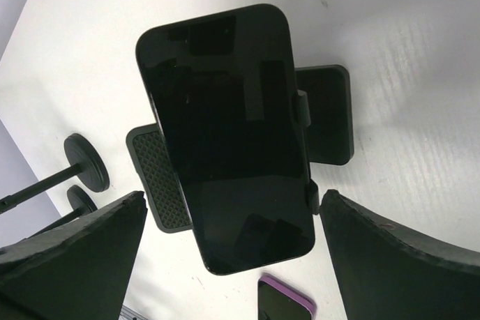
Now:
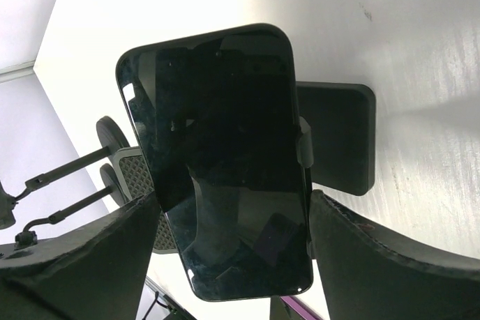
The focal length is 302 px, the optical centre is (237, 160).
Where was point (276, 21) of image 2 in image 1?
hidden
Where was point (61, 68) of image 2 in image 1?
[21, 90]
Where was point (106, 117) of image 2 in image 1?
[75, 134]
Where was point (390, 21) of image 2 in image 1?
[343, 7]
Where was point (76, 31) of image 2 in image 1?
[41, 48]
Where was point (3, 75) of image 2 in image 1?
out of view
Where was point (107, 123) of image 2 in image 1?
[77, 140]
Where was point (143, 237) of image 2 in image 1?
on the gripper
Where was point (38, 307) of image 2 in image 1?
on the gripper
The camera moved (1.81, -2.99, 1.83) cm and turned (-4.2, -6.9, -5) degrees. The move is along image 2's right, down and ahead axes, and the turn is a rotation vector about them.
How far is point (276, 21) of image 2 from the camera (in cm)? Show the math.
In image 1: hidden, so can't triangulate
Estimated depth ≈ 18.4 cm
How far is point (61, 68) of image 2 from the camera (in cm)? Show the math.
In image 1: (21, 90)
Lens distortion: small
Without the rotation = (21, 90) rotated by (4.2, 6.9, 5) degrees = (75, 56)
Disparity in x = 75 − 61 = 14 px
Pixels from centre = 75 − 237 = -162 px
Depth = (focal length × move right − pixels from centre × move ahead) / disparity = (302 × 1.81 − (-162) × 1.83) / 14 = (546.62 − (-296.46)) / 14 = 843.08 / 14 = 60.2 cm
